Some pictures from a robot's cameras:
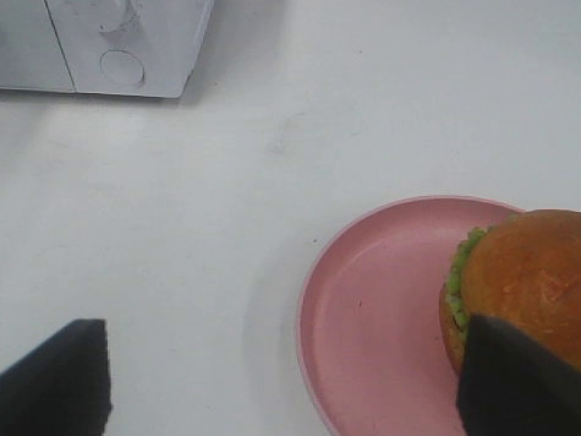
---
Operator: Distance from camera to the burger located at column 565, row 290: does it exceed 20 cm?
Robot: yes
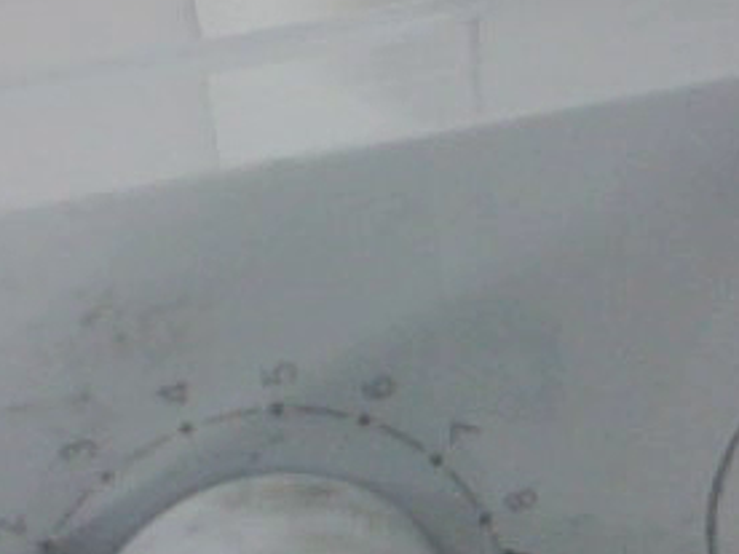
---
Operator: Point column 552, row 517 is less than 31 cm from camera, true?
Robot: yes
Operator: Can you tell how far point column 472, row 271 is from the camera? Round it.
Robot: 12 cm
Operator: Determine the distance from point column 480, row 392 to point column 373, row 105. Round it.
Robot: 3 cm
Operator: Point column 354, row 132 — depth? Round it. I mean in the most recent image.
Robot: 12 cm
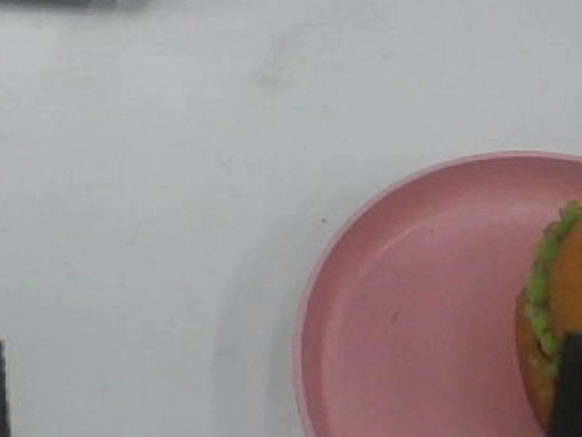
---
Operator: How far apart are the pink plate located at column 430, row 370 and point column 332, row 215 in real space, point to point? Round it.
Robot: 9 cm
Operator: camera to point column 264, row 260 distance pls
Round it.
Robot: 43 cm
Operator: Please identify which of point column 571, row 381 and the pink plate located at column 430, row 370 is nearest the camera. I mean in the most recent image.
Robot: point column 571, row 381
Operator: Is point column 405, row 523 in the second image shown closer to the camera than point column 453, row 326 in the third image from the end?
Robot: yes
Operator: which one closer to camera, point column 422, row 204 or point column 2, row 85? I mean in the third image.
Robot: point column 422, row 204
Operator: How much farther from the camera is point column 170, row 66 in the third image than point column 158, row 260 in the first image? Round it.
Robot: 7 cm
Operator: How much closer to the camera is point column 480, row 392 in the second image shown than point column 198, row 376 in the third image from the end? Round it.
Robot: 25 cm
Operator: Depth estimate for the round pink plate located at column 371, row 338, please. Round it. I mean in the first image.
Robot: 39 cm
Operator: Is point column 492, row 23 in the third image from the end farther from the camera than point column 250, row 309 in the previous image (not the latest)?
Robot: yes
